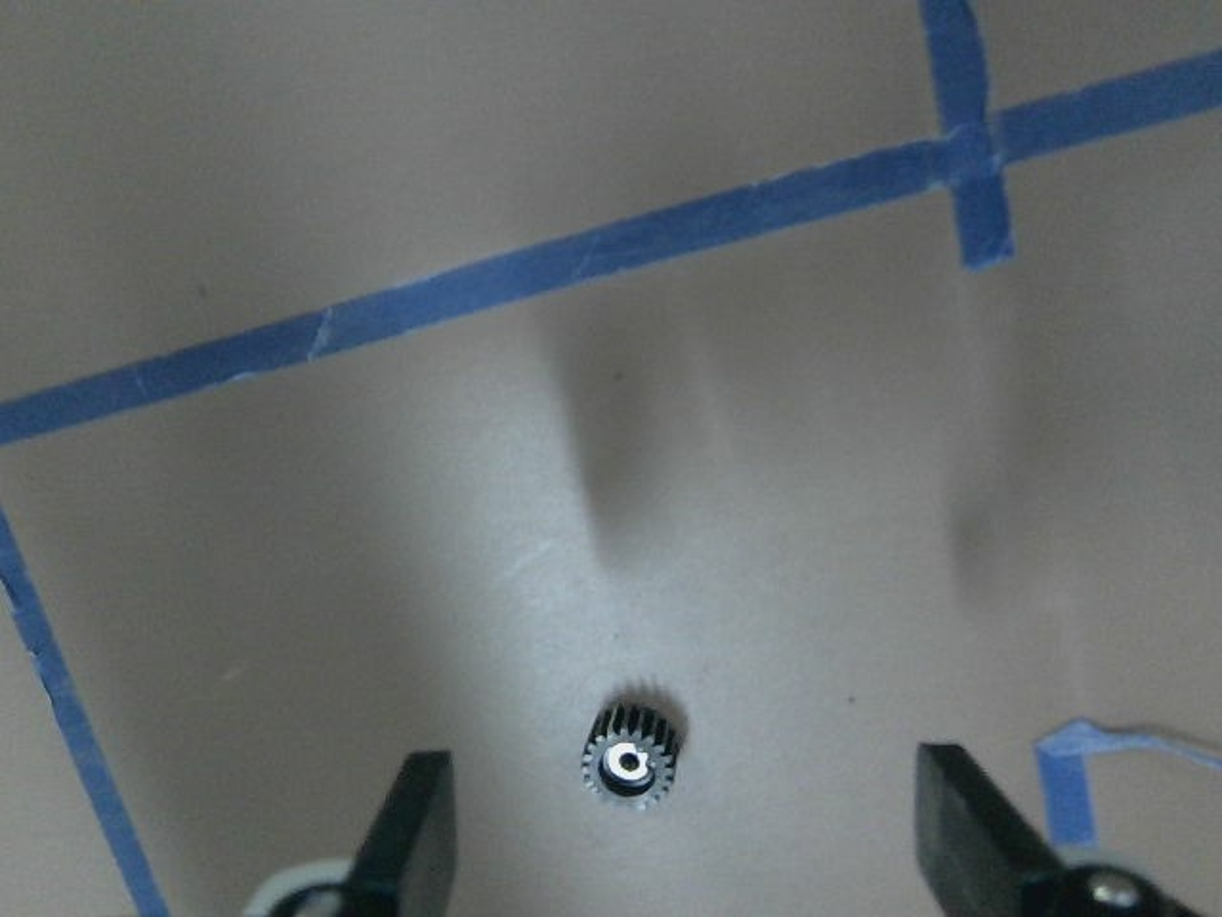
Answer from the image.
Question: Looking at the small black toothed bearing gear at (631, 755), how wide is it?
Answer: 21 millimetres

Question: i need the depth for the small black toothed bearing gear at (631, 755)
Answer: 206 millimetres

